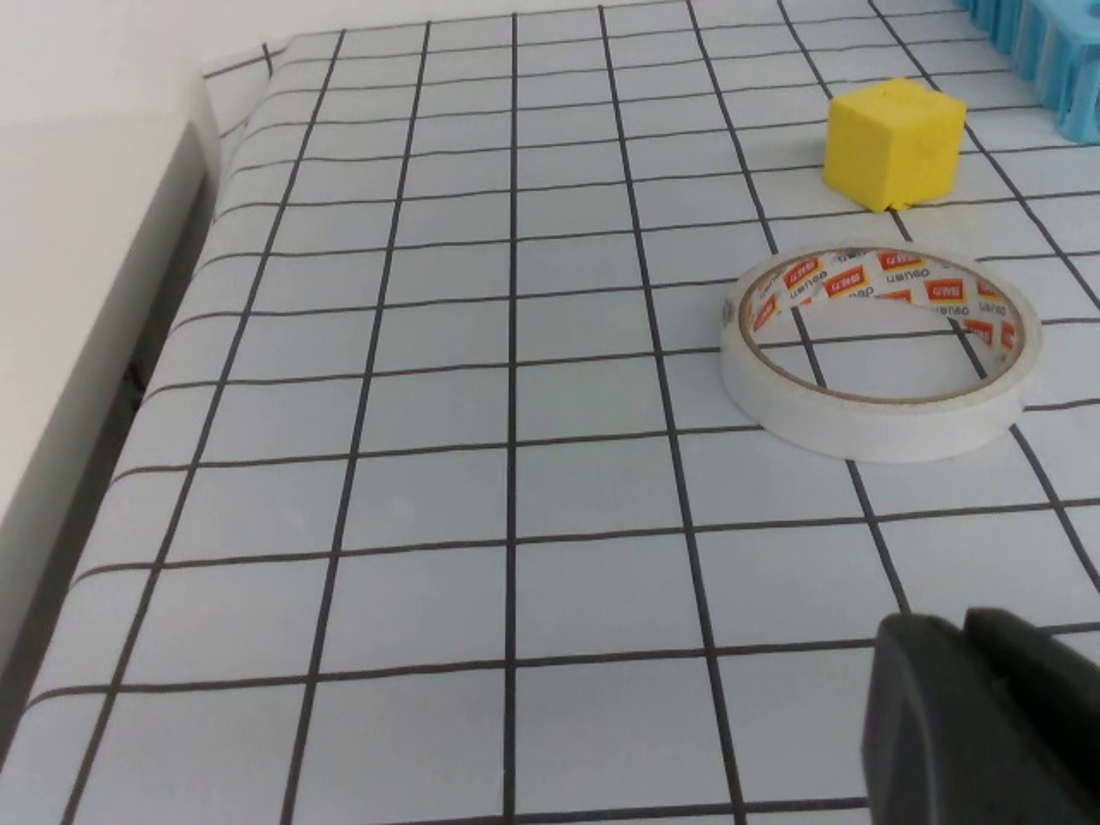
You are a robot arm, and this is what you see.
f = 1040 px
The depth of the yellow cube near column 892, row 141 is 0.407 m.
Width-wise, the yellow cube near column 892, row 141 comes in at 0.051 m.
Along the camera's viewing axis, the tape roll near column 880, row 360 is 0.355 m out.
